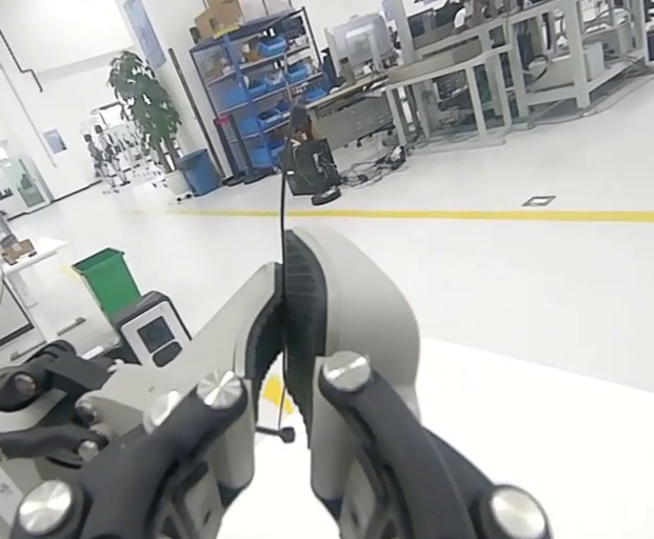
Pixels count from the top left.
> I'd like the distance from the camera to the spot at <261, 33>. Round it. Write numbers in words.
fourteen feet
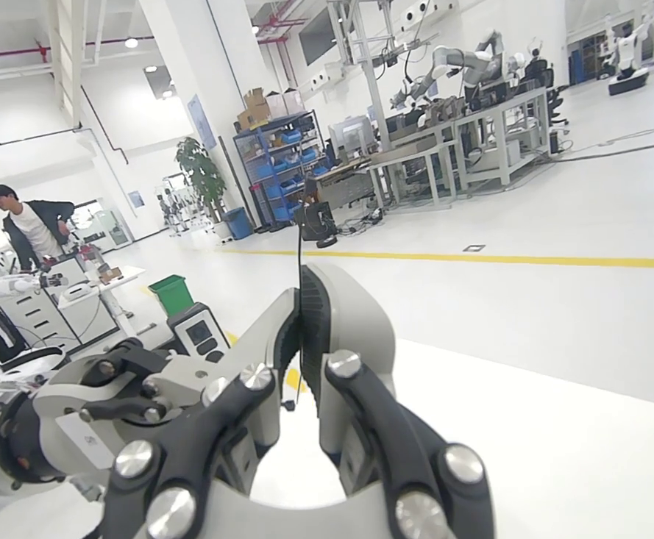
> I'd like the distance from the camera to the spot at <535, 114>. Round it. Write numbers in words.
thirteen feet
